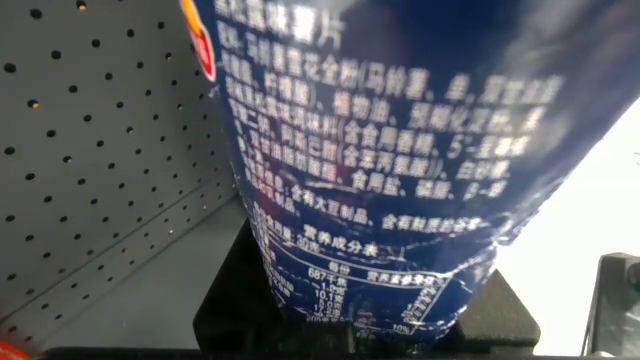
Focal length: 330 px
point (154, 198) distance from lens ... 13.2 in.
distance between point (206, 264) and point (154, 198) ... 3.8 in.
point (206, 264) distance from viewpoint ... 14.8 in.
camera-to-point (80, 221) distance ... 11.0 in.
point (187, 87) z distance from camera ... 12.0 in.
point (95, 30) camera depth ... 8.7 in.
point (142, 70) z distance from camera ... 10.3 in.
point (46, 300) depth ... 11.3 in.
